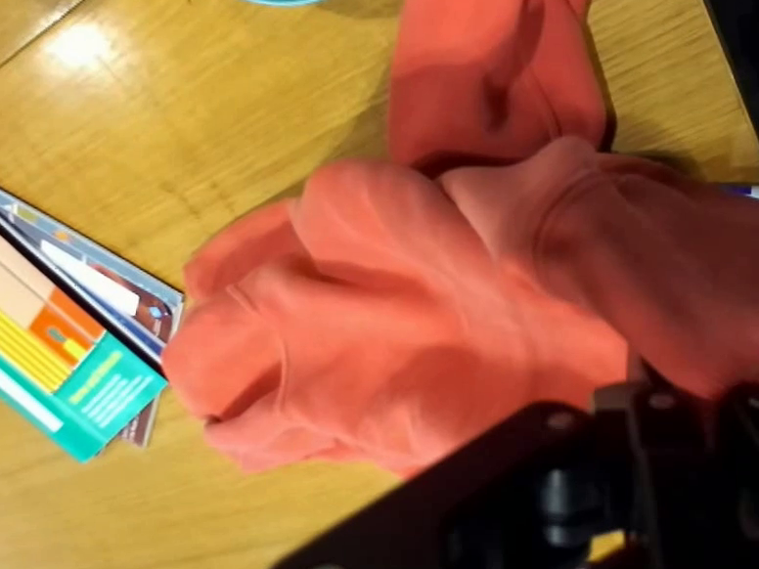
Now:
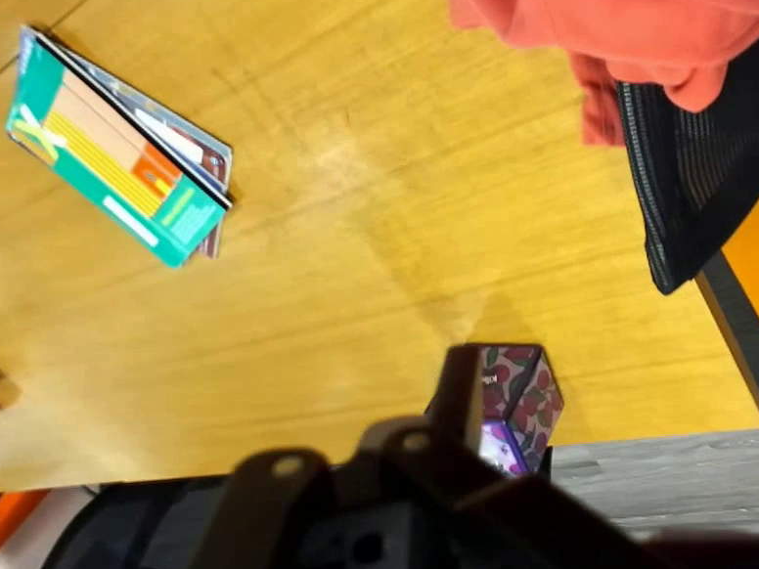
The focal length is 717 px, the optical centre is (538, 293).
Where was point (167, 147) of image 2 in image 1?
[86, 294]
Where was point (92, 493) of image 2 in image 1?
out of view
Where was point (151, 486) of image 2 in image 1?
out of view
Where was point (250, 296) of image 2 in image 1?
[194, 497]
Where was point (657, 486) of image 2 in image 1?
out of view
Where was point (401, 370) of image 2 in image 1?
out of view
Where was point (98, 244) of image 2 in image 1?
out of view
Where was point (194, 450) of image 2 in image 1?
out of view
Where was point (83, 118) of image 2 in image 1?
out of view
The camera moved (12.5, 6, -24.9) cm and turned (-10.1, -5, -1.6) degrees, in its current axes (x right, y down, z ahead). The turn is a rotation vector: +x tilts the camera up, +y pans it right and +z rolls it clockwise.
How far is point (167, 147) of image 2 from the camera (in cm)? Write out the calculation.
Same point in image 1: (86, 294)
Lens distortion: small
With the camera's turn undone = (86, 294) rotated by (10.1, 5, 1.6) degrees = (165, 158)
Shift in y = 158 - 147 = 11 px
Pixels from centre = 158 - 293 = -135 px
Depth = (focal length * move down - pixels from centre * move ahead) / shift = (717 * 6 - (-135) * (-24.9)) / 11 = (4302 - 3361.5) / 11 = 940.5 / 11 = 85.5 cm
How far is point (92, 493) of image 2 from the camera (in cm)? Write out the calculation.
Same point in image 1: out of view, so can't triangulate
Depth ≈ 215.0 cm
